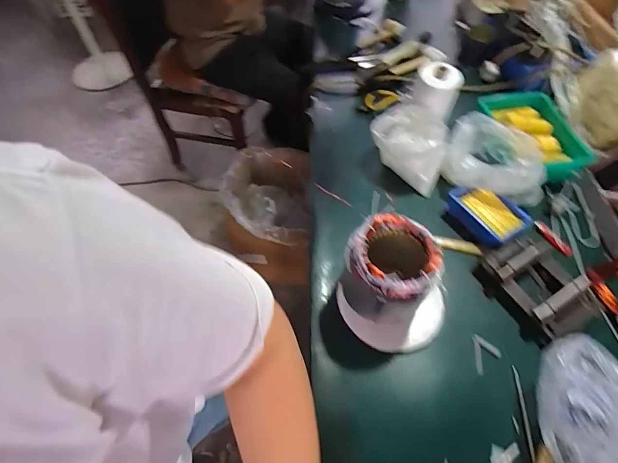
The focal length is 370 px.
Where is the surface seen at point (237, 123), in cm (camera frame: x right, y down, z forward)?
(-31.4, -47.0, 160.2)

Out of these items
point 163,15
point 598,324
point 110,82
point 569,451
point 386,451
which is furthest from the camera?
point 110,82

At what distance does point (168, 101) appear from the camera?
5.493 ft

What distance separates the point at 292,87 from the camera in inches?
58.94

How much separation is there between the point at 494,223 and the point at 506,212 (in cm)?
3.8

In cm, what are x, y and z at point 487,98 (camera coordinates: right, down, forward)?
(46.1, -34.3, 95.9)

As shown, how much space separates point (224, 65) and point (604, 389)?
1.480 metres

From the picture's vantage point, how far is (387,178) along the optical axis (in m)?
0.937

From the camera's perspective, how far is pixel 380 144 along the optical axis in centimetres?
88.2

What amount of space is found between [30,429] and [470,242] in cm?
82.0

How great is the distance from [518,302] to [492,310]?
69 mm

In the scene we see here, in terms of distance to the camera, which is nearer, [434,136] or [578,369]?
[578,369]

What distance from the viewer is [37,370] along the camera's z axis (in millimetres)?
131

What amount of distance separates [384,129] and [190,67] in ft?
3.151

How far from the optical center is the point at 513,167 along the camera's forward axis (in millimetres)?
768

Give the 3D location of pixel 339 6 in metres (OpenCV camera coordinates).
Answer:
(0.108, -0.791, 1.295)

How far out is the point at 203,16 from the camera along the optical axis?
1.310 m

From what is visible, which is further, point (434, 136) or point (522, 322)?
point (434, 136)

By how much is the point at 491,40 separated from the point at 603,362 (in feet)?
3.018

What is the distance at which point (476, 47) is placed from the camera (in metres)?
1.142

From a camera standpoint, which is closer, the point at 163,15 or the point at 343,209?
the point at 343,209

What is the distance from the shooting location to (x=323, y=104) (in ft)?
3.468

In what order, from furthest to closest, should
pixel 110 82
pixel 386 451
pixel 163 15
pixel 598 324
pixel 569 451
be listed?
pixel 110 82 → pixel 163 15 → pixel 598 324 → pixel 386 451 → pixel 569 451
